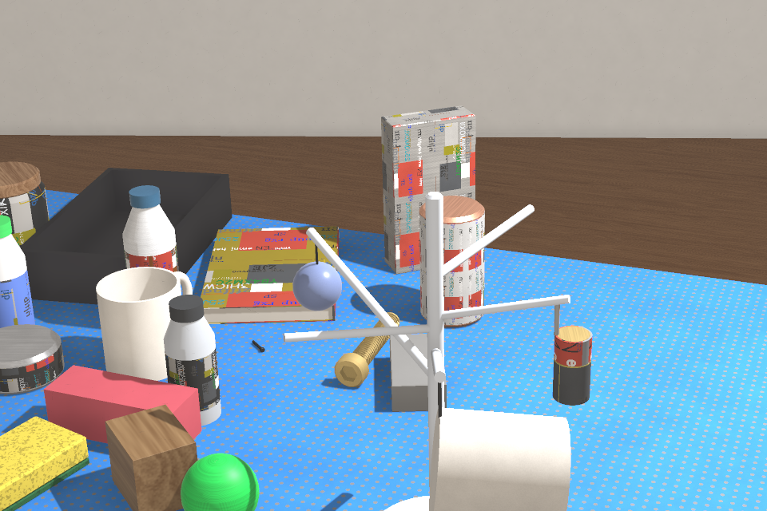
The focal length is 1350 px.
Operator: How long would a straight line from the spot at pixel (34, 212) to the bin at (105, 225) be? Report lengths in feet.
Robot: 0.5 ft.
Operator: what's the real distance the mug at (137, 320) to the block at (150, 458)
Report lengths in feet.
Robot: 0.7 ft.
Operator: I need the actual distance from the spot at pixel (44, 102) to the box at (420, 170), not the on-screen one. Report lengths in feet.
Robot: 10.0 ft.
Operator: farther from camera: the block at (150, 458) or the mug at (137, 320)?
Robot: The mug.
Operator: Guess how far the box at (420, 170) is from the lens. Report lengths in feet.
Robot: 4.8 ft.
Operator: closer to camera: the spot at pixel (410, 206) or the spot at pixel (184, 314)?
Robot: The spot at pixel (184, 314).
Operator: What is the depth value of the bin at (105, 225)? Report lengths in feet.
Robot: 5.4 ft.
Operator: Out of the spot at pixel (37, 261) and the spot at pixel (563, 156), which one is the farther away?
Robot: The spot at pixel (563, 156).
